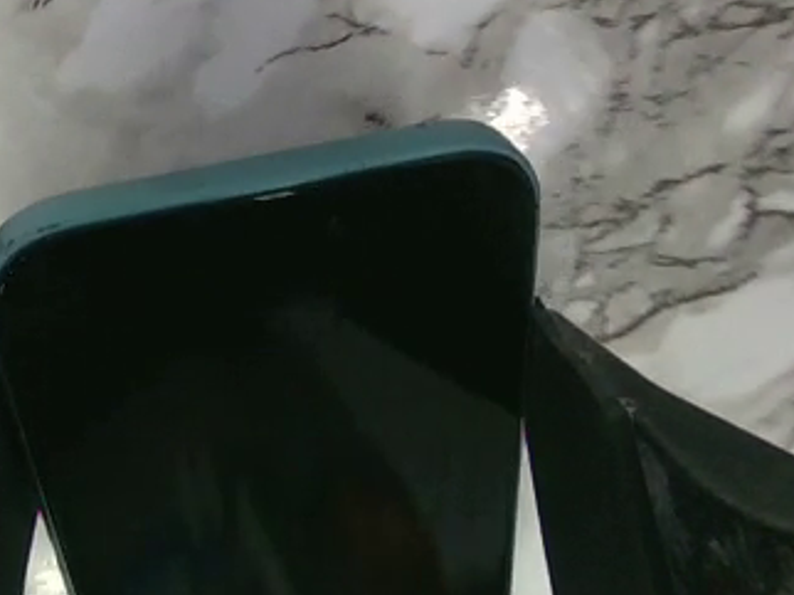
The distance from the fingertips to the phone at (274, 472) is 2.2 cm.
